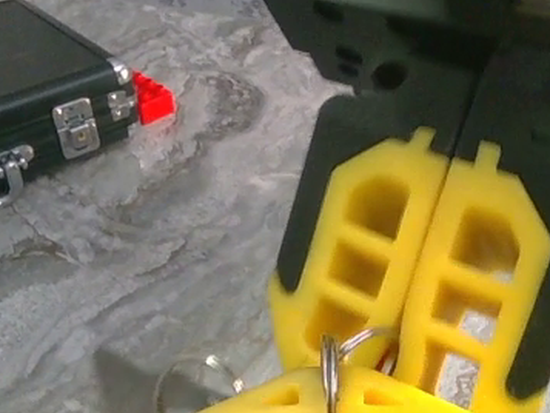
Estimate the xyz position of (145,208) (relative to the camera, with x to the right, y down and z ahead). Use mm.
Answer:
(-88, 1, 420)

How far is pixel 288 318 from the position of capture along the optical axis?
0.11m

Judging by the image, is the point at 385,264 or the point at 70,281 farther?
the point at 70,281

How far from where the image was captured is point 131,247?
15.35 inches

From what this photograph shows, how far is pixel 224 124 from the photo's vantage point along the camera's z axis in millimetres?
504

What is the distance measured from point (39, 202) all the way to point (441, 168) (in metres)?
0.38

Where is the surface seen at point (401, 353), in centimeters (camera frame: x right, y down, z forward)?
(2.2, 2.5, 10.3)

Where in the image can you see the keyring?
(328,373)

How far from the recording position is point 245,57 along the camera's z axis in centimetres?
59.9

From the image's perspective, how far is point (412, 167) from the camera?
4.03 inches

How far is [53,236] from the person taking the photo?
0.40m

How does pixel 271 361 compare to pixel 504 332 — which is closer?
pixel 504 332

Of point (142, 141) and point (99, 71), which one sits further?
point (142, 141)

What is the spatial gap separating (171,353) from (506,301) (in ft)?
0.84

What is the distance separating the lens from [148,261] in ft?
1.25

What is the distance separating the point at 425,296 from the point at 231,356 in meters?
0.24

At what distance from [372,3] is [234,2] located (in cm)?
70.8

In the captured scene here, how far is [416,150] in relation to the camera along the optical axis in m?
0.10
